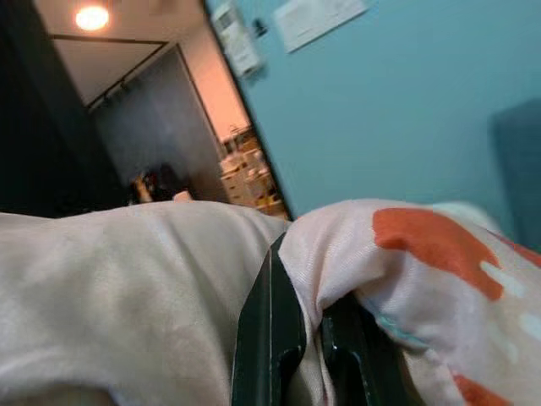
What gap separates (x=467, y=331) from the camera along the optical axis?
6.4 cm

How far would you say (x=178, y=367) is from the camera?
71 mm

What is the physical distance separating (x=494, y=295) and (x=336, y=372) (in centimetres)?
3.4

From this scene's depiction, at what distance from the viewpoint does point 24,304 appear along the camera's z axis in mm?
67

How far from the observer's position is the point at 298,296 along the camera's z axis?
75 mm

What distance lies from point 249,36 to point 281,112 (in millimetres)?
209

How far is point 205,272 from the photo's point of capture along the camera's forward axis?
0.09 m

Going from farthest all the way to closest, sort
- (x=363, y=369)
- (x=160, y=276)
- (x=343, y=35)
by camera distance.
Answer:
(x=343, y=35), (x=160, y=276), (x=363, y=369)

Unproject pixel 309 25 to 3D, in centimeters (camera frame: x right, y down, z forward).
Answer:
(8.2, -37.2, 73.8)

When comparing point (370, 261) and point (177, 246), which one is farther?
point (177, 246)

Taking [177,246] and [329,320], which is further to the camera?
[177,246]

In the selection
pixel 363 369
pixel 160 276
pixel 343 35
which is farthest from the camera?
pixel 343 35

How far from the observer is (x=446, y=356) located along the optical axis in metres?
0.07

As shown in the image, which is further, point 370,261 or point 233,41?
point 233,41

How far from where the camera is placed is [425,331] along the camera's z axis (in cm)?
6.8

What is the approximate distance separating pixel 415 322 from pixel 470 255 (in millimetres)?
17

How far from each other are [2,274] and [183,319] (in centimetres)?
3.8

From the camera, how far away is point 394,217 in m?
0.07

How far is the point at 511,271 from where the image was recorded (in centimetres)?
7.1

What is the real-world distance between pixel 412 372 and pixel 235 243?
0.203 ft

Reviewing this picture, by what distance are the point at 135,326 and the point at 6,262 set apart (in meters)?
0.03

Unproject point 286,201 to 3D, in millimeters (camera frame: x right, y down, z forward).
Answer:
(39, 8, 863)

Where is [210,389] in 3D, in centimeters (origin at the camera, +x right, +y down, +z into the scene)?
(-1.3, 3.9, 7.1)
